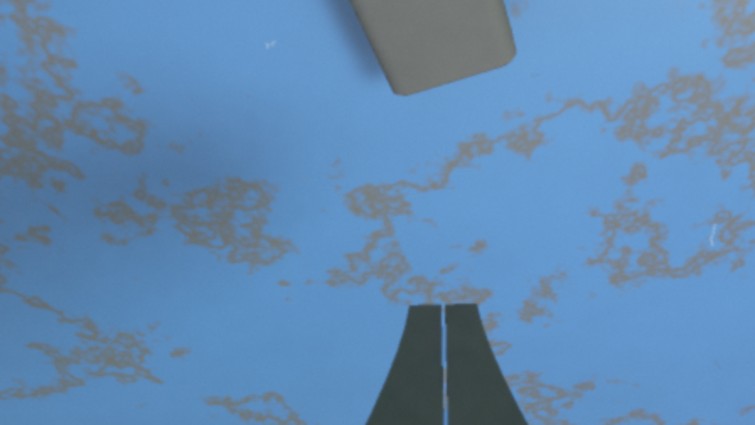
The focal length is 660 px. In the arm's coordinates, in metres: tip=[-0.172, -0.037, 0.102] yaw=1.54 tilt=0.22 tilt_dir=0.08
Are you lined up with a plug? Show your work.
Plug: at (430, 0)
Going straight down, the gripper lands at: (429, 58)
Gap right in the picture ≈ 0.001 m
Gap up in the picture ≈ 0.018 m
Picture right, in the arm's axes = (cos(yaw), sin(yaw)) = (cos(1.54), sin(1.54)) = (0.031, 1.000)
Picture up, in the arm's axes = (-sin(yaw), cos(yaw)) = (-1.000, 0.031)
Move = gap right × picture right + gap up × picture up = 0.001 × (0.031, 1.000) + 0.018 × (-1.000, 0.031) = (-0.018, 0.002) m
Target = tip + move = (-0.172, -0.037) + (-0.018, 0.002) = (-0.190, -0.035) m
Distance to move = √((-0.018)² + 0.002²) = 0.018 m
Lined up (within 0.02 m)? 0.018 < 0.02, so yes
